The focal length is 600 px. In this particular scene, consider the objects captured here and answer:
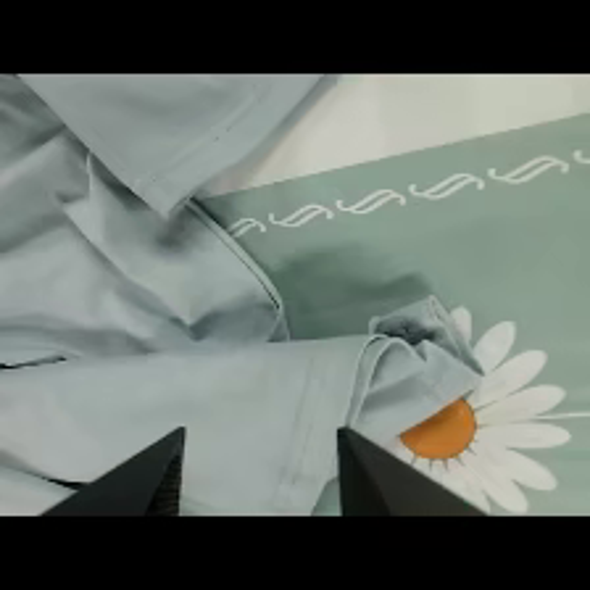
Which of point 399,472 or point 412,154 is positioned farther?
point 412,154

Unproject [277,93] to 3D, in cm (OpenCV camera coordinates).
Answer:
(1.1, -11.7, 30.2)

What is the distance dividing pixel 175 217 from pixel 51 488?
0.194m

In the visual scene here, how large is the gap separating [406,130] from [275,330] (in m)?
0.120

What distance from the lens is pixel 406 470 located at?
158 millimetres

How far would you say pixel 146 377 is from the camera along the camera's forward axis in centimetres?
32.6

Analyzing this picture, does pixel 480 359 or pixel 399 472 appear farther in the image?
pixel 480 359

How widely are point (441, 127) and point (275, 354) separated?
0.133m

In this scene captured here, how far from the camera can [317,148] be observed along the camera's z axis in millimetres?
302

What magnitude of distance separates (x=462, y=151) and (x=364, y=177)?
46 mm

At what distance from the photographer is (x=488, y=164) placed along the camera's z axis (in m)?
0.281

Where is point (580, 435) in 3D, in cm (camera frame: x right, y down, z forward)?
(16.0, 5.3, 29.8)

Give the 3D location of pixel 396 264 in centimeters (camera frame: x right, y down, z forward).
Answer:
(7.0, -3.2, 30.1)

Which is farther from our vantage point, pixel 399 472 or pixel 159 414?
pixel 159 414

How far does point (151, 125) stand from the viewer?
325mm

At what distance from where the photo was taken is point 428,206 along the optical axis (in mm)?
292

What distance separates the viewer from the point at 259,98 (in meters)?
0.305

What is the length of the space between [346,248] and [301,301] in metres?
0.037

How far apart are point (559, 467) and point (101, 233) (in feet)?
0.902

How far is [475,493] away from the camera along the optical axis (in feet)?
1.052

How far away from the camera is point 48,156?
34.7 cm
